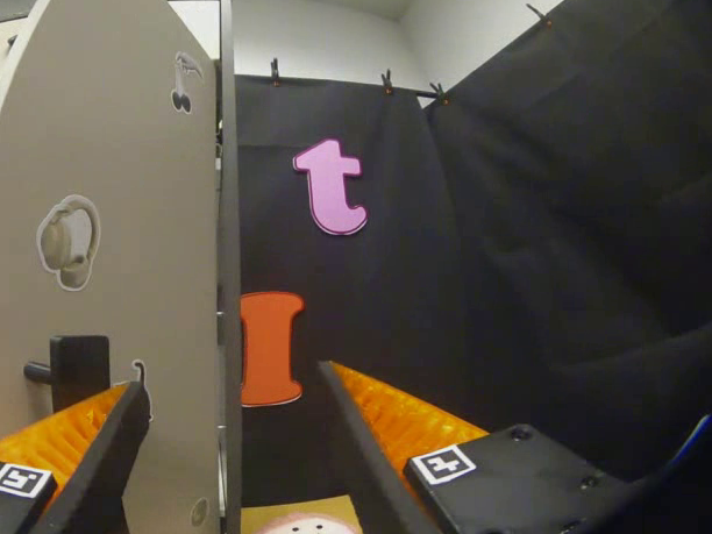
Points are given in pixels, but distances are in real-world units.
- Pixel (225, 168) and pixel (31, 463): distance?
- around 33.2 centimetres
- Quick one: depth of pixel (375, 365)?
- around 88.6 centimetres
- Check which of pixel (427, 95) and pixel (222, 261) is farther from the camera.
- pixel (427, 95)
